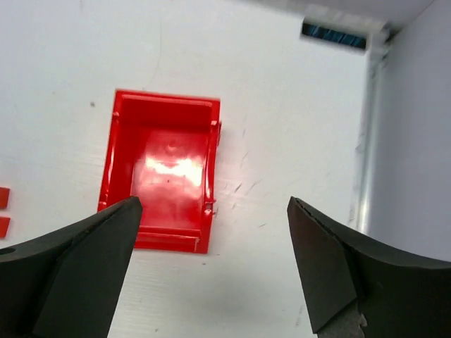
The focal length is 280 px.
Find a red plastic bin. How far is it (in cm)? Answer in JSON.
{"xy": [163, 142], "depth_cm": 39.2}
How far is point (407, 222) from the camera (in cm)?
35.9
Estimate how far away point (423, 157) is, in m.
0.355
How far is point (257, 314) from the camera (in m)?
0.363
